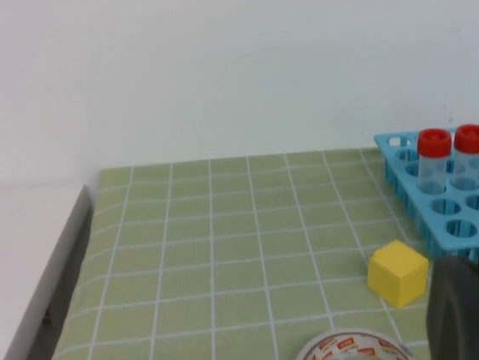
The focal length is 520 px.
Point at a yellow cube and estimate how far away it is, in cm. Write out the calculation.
Location: (396, 273)
Edge pixels: (373, 255), (423, 293)
Apparent size = sqrt((423 - 373)^2 + (293 - 255)^2) = 63 px
Real size ≈ 5.6 cm
Depth = focal length * real size / apparent size = 520 * 5.6 / 63 = 46.2 cm
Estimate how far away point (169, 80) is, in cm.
63.6
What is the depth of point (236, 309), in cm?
45.6
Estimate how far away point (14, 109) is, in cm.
63.8
